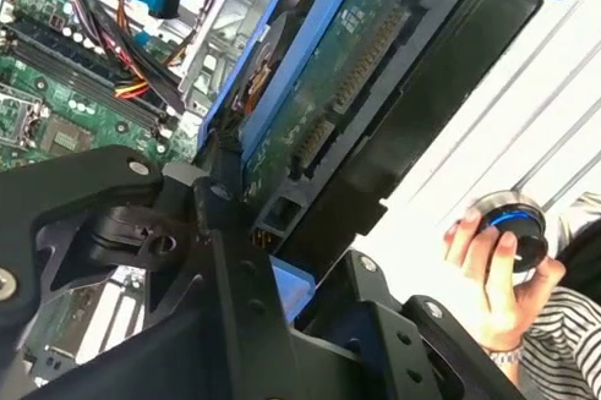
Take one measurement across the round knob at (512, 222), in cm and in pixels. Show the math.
True size ≈ 7.1 cm
Edges: (491, 195), (542, 259)
Apparent size = √((542 - 491)² + (259 - 195)²) = 82 px
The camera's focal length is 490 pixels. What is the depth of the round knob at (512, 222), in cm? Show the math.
Depth = focal length · true size / apparent size = 490 · 7.1 / 82 = 42.4 cm
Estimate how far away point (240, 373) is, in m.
0.065
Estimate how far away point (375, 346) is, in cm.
8.7
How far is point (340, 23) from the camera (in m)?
0.112
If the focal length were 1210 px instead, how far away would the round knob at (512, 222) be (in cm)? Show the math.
Depth = focal length · true size / apparent size = 1210 · 7.1 / 82 = 104.8 cm
